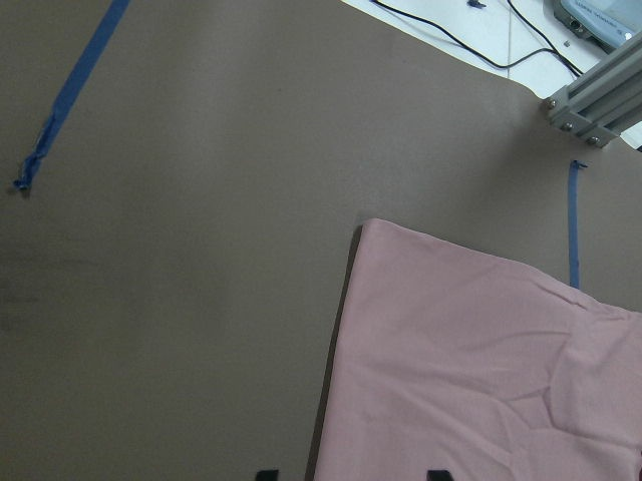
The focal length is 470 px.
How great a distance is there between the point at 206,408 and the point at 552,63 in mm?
669

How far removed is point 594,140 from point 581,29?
37.5cm

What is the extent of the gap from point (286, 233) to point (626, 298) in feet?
1.009

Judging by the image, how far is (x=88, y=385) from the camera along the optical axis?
0.781 feet

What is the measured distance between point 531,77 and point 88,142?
0.583 meters

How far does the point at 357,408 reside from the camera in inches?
11.14

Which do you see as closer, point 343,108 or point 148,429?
point 148,429

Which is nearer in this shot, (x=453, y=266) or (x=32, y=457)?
(x=32, y=457)

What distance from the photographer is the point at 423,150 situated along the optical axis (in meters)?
0.376

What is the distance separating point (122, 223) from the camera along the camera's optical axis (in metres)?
0.271

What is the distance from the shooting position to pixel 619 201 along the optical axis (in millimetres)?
444

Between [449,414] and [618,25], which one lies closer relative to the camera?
[449,414]

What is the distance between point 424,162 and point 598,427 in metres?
0.237

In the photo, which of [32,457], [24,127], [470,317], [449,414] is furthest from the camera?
[470,317]

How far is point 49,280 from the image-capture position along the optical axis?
248mm

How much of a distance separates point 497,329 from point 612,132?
23.7cm

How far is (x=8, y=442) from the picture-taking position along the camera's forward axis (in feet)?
0.716

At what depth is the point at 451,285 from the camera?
0.340 metres

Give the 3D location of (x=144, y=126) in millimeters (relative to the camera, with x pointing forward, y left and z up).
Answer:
(296, 112, 74)

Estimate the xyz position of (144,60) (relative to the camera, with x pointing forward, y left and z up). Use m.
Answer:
(0.312, 0.118, 0.123)

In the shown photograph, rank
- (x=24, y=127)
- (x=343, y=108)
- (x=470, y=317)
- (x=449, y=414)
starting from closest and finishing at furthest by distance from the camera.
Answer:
(x=24, y=127) < (x=449, y=414) < (x=470, y=317) < (x=343, y=108)

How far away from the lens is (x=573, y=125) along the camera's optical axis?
0.435 meters

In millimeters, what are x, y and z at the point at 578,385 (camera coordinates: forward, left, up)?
(351, -193, -107)
